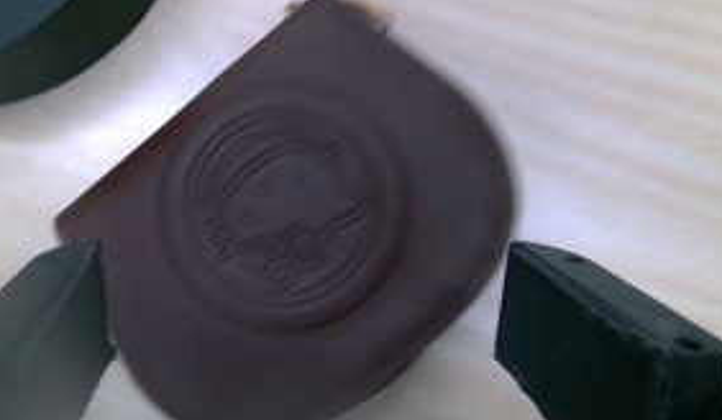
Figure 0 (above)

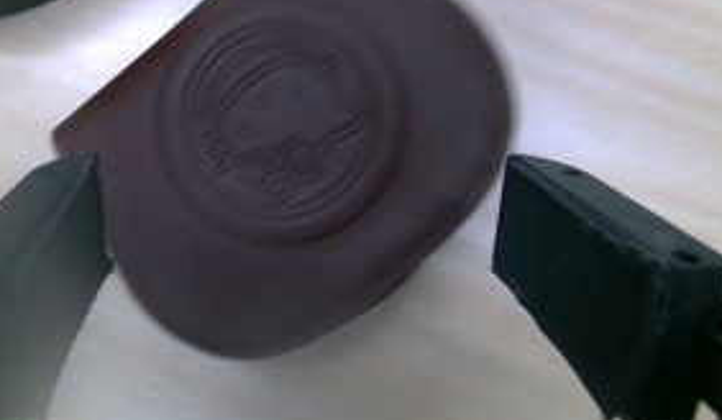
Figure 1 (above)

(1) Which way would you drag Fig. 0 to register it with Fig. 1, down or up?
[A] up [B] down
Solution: A
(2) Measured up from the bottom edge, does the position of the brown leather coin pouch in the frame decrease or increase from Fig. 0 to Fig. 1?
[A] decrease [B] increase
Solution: B
